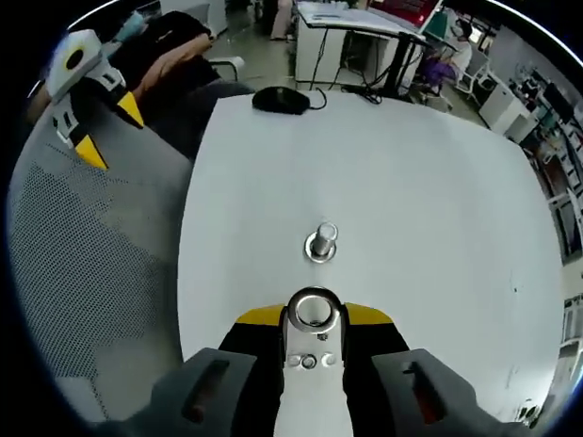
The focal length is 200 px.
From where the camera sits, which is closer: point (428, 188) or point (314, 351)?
point (314, 351)

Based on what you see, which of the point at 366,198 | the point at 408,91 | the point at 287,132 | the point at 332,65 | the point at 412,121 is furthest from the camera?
the point at 408,91

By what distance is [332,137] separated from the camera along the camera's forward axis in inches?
12.43

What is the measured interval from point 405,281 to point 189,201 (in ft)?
1.064

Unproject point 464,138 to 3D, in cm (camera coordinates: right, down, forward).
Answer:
(45.2, -21.5, 34.3)

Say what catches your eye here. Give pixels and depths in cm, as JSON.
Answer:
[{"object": "stud", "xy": [322, 241], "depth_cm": 18.2}]

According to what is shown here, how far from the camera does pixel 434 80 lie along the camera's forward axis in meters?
1.351

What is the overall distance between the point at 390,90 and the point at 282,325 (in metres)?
0.802

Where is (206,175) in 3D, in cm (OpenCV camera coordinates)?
(-13.4, -6.7, 28.7)

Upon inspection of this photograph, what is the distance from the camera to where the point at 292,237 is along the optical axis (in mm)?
248

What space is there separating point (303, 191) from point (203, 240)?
0.499 ft

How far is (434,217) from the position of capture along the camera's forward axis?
25.7cm

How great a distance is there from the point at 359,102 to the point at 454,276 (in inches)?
15.39

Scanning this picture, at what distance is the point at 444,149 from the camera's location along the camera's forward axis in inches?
12.56

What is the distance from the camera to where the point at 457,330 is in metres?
0.184

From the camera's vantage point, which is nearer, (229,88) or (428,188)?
(428,188)

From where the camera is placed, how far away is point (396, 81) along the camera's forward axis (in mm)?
519

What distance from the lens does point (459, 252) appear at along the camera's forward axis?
0.232 metres
